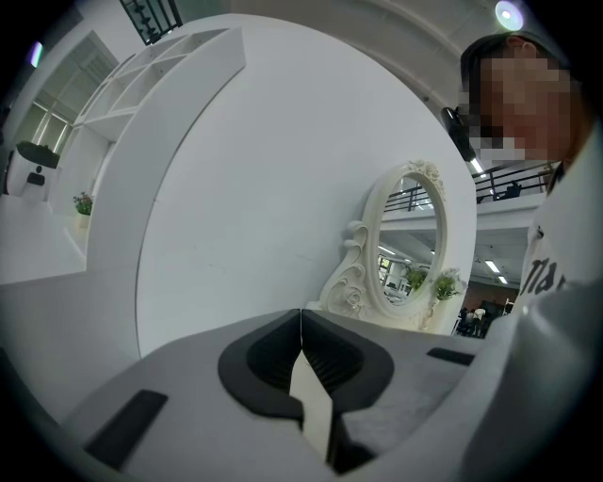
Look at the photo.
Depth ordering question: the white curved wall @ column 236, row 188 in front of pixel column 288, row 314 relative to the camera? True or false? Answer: False
